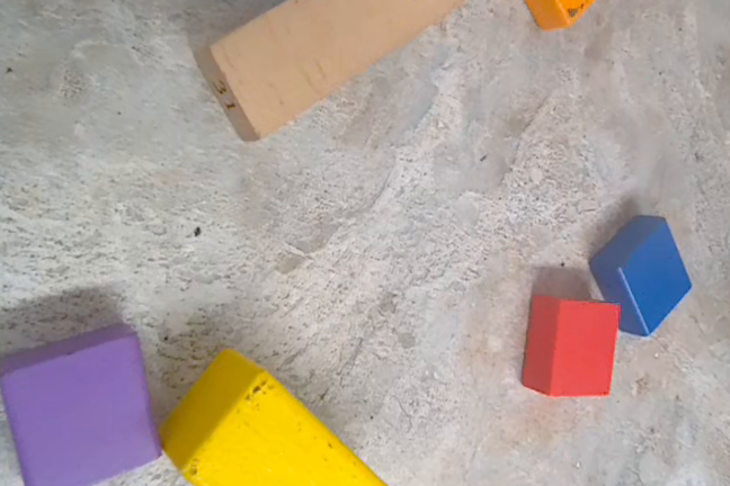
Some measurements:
**If the robot picked up the blue cube at x=640, y=272 and carried it to the yellow brick at x=281, y=470, would that object end up farther from the camera or closer to it than where it started?**
closer

**When the red cube at x=572, y=347 is moved to the blue cube at x=640, y=272, is the motion up or down in the image?**
up

**which direction does the yellow brick at x=281, y=470 need to be dragged to reach the blue cube at x=640, y=272, right or left?**
right

